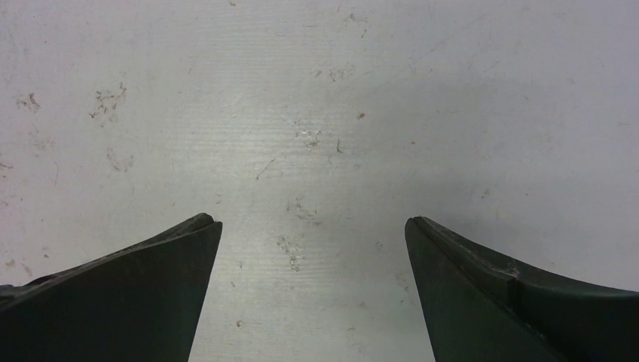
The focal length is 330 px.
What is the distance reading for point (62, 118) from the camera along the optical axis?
0.869ft

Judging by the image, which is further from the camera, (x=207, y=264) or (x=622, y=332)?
(x=207, y=264)

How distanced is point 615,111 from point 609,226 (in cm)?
8.1

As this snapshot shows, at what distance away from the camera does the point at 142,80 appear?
0.258 metres

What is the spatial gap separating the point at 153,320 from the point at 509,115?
24.9cm

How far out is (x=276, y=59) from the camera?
0.814ft

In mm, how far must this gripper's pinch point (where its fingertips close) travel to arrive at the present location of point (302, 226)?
101

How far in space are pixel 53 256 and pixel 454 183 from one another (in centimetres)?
32.5

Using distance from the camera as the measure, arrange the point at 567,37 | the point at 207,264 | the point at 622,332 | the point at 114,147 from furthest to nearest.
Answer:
the point at 114,147, the point at 567,37, the point at 207,264, the point at 622,332

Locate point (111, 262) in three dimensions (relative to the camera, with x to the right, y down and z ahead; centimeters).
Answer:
(-5.6, 2.2, 8.8)

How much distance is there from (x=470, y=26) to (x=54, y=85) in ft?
1.081

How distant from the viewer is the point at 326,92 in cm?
24.5

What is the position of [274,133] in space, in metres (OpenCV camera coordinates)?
(-0.032, -0.036, 0.249)

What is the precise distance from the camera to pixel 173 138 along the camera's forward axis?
256 millimetres

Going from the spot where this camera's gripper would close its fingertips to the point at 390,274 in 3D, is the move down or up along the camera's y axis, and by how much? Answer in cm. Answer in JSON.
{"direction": "down", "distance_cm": 5.1}

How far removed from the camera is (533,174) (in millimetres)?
233

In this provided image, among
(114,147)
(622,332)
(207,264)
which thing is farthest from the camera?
(114,147)

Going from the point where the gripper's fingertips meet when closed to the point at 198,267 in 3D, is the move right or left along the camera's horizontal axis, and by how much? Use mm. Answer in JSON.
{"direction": "left", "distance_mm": 41}

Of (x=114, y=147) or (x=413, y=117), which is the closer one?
(x=413, y=117)

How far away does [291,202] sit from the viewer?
249 mm

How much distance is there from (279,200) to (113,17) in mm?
199

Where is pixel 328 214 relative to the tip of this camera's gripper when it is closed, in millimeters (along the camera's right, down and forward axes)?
(12, 7, 97)

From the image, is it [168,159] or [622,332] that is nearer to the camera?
[622,332]

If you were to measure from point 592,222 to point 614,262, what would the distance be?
32 mm

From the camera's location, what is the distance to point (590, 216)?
0.753ft

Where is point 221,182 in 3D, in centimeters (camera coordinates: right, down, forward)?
(-7.4, 0.1, 25.4)

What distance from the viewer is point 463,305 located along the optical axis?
9.0 cm
